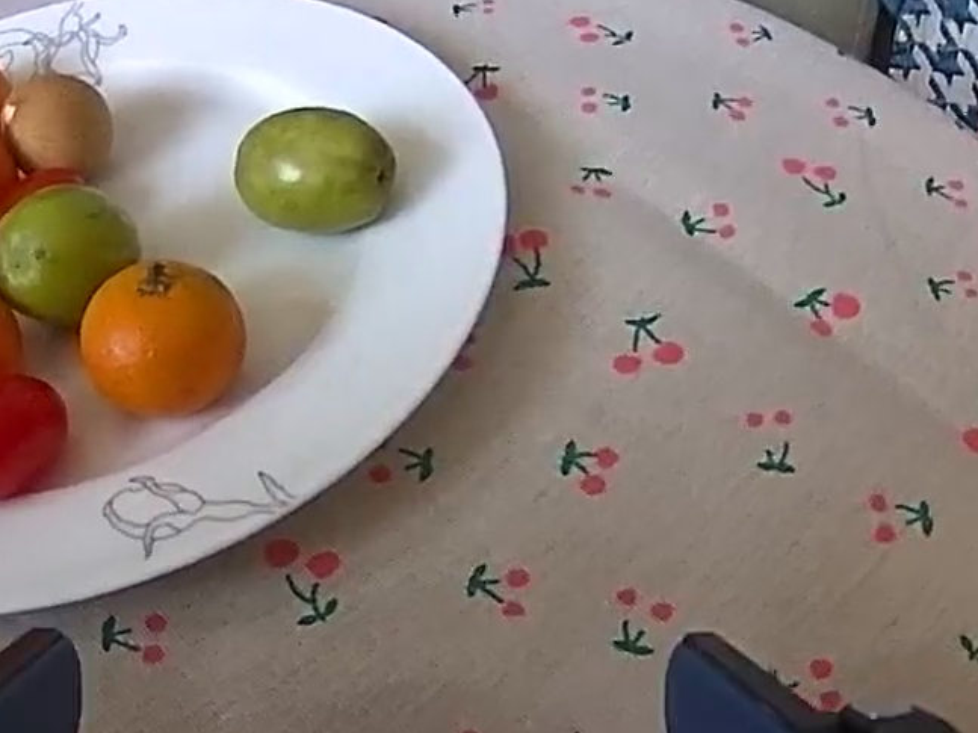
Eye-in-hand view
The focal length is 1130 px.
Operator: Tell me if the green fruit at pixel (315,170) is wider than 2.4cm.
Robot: Yep
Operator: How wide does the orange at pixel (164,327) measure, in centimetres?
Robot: 3.2cm
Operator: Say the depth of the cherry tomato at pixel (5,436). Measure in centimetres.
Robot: 19.7cm
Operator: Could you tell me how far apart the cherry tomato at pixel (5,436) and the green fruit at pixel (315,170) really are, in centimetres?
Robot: 8.4cm
